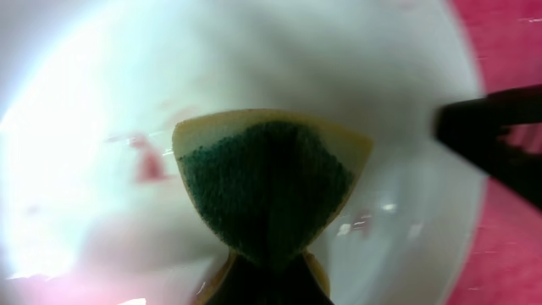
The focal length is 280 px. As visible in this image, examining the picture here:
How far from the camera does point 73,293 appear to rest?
91 mm

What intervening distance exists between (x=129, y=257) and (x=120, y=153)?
0.118 ft

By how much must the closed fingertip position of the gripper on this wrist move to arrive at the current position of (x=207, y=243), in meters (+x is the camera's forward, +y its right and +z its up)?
(0.005, -0.022, 0.001)

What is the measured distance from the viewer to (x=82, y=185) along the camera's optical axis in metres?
0.085

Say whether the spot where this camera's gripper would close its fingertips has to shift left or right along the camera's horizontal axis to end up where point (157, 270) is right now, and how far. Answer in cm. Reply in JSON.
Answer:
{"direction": "left", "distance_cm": 4.0}

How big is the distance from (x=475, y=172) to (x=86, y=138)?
6.31 inches

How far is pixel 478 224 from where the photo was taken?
0.150 metres

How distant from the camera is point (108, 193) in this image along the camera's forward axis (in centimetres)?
8.7

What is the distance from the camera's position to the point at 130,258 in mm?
93

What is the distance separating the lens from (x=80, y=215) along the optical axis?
86 millimetres

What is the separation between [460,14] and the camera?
0.120 metres

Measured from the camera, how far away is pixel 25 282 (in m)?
0.086

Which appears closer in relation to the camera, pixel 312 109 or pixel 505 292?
pixel 312 109

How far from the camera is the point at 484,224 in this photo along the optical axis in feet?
0.498

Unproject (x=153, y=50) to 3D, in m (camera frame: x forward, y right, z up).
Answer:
(0.083, -0.036, 0.031)

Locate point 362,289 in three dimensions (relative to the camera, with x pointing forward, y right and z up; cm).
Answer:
(12.0, 4.0, -6.0)

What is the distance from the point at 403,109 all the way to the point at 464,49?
4.4 cm

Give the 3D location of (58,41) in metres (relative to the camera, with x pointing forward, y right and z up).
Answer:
(0.077, -0.060, 0.031)

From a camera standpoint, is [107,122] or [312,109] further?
[312,109]

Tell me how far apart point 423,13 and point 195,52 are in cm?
9.5

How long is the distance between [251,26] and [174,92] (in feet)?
0.109

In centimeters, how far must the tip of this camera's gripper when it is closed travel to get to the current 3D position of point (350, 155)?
5.0

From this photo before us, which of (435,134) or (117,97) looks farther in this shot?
(435,134)

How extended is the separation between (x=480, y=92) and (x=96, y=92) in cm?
16.2

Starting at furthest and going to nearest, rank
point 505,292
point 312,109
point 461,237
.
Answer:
point 505,292
point 461,237
point 312,109

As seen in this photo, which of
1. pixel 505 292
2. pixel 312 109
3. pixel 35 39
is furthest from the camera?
pixel 505 292

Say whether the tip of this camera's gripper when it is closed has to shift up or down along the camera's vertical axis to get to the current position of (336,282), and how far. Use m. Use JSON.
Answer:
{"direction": "down", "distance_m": 0.023}
